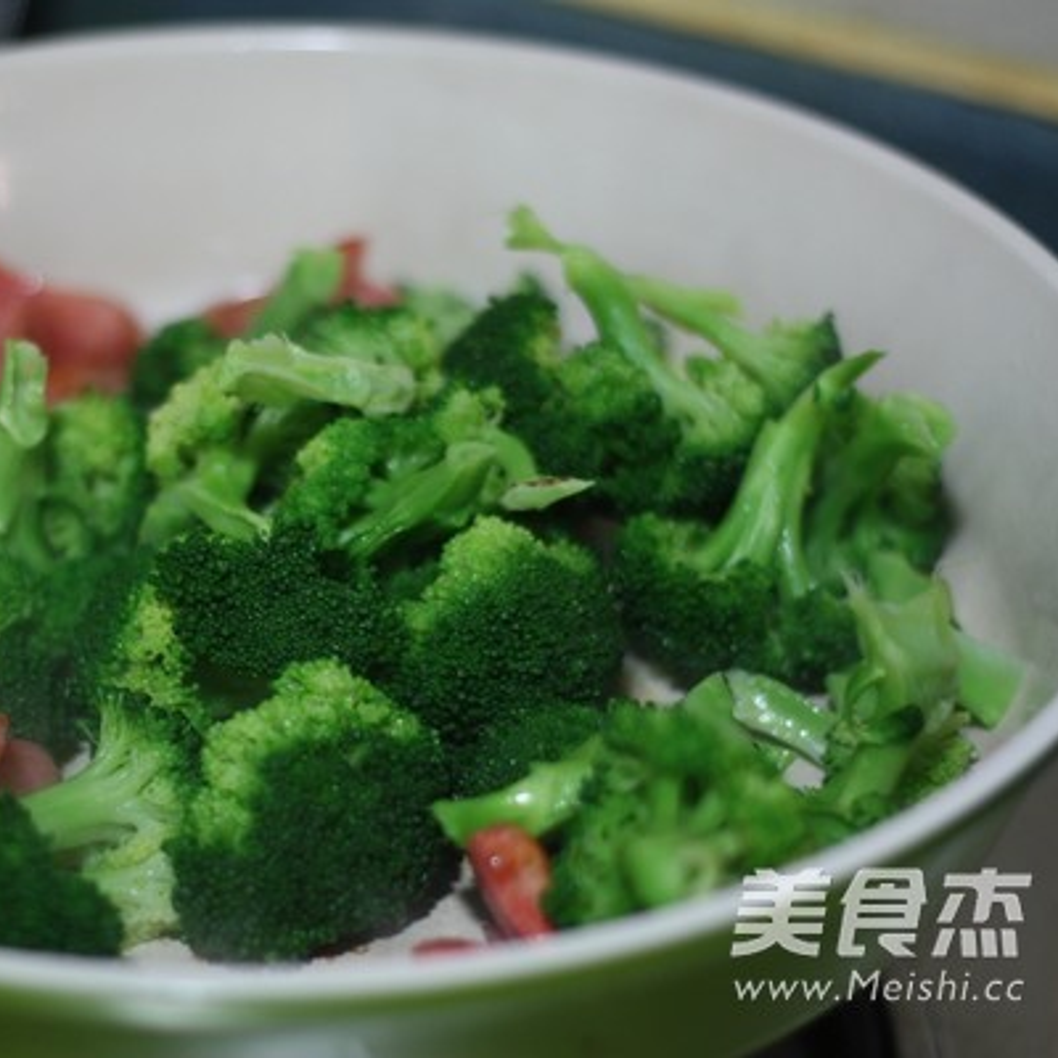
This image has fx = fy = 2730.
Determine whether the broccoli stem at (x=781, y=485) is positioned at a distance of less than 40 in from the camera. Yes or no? yes
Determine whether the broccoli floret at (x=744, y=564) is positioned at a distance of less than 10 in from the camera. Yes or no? no
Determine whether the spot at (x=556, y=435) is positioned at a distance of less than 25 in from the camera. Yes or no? yes
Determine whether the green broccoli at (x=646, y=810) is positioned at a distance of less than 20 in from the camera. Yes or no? yes
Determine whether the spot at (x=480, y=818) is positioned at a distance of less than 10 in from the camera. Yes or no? no
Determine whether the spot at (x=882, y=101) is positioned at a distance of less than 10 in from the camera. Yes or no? no
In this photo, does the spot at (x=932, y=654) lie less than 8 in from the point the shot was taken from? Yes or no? no
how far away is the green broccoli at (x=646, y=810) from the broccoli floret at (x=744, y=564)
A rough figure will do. about 3 in
